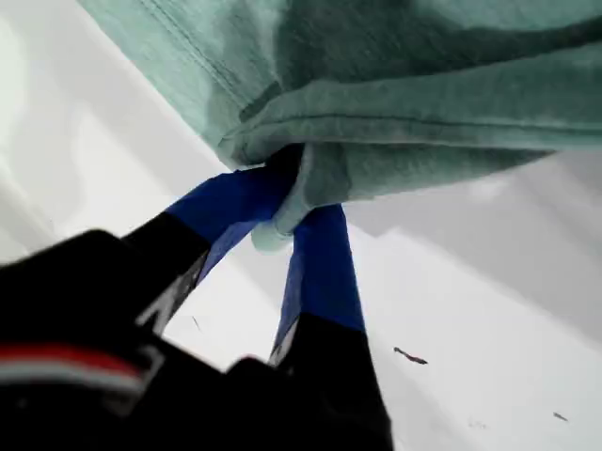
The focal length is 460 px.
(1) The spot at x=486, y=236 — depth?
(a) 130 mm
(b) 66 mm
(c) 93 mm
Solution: a
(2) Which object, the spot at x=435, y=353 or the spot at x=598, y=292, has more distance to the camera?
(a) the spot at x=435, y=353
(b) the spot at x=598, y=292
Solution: a
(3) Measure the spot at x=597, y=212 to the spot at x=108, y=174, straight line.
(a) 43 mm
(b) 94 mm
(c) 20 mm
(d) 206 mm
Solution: d
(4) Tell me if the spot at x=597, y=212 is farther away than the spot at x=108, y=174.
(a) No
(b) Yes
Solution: a
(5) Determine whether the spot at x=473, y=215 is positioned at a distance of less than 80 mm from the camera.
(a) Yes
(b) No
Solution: b
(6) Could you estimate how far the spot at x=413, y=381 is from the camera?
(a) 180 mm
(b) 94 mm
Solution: a
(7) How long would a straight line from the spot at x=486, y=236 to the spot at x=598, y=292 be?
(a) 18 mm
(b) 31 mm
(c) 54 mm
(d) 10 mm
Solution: b
